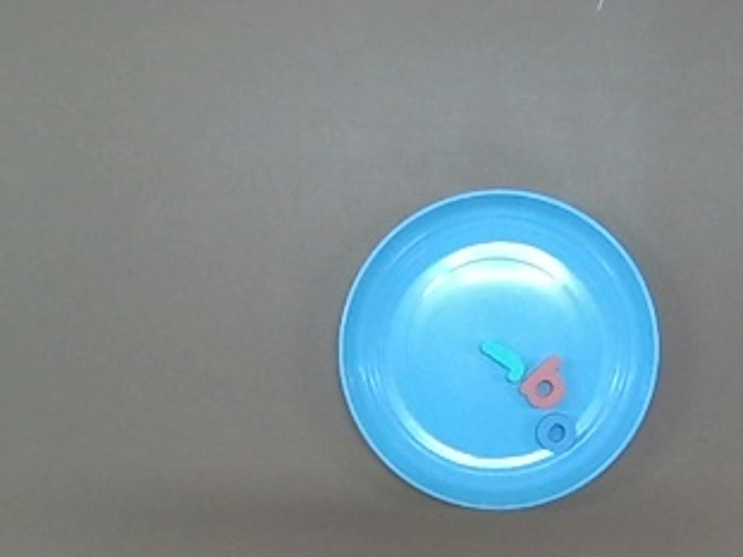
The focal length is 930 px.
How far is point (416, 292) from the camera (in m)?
0.58
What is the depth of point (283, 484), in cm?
59.9
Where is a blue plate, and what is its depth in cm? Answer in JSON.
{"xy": [500, 323], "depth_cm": 58.8}
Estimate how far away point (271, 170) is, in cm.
58.2
